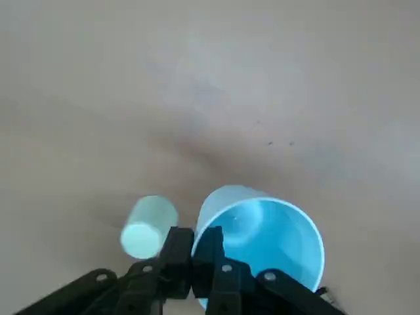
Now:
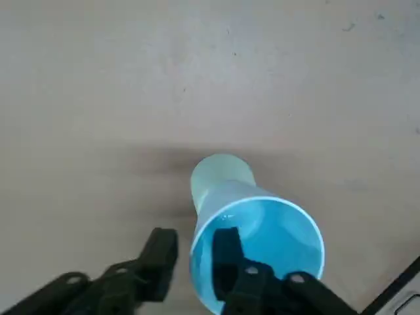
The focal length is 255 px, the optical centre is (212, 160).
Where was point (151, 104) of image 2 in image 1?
[122, 150]
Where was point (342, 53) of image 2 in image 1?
[259, 159]
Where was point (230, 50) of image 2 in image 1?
[184, 133]
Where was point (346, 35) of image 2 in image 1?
[265, 148]
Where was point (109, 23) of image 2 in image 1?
[110, 91]
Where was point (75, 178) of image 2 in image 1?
[58, 181]
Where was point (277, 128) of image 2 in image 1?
[202, 193]
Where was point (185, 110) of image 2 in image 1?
[143, 161]
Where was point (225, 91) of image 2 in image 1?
[173, 158]
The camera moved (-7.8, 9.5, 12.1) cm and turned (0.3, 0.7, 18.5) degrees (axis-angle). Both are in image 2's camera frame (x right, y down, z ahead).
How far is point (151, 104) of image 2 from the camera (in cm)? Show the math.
Match in image 1: (122, 150)
Lens distortion: small
Without the rotation = (122, 150) rotated by (-0.3, -0.7, -18.5) degrees = (120, 181)
Parallax in y = 181 - 104 = 77 px
Pixels from centre = 181 - 160 = 21 px
Depth = (focal length × move down - pixels from centre × move ahead) / parallax = (255 × 9.5 - 21 × 12.1) / 77 = (2422.5 - 254.1) / 77 = 2168.4 / 77 = 28.2 cm
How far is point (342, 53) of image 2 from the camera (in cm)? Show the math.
Match in image 1: (259, 159)
Lens distortion: small
Without the rotation = (259, 159) rotated by (-0.3, -0.7, -18.5) degrees = (253, 146)
Parallax in y = 146 - 53 = 93 px
Pixels from centre = 146 - 160 = -14 px
Depth = (focal length × move down - pixels from centre × move ahead) / parallax = (255 × 9.5 - (-14) × 12.1) / 93 = (2422.5 - (-169.4)) / 93 = 2591.9 / 93 = 27.9 cm
